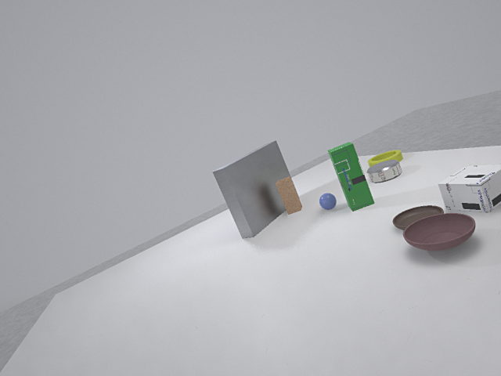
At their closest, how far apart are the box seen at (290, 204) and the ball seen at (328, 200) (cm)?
8.7
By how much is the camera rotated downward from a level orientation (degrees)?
10
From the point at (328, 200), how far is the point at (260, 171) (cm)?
22.2
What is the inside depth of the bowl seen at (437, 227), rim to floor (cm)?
2.2
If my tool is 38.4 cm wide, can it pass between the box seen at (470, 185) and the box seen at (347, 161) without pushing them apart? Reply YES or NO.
NO
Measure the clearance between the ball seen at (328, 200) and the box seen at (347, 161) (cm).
3.2
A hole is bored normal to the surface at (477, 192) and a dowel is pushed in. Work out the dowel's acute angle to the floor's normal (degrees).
90
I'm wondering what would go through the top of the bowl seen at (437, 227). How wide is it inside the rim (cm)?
9.1
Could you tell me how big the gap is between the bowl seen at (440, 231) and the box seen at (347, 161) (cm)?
22.0
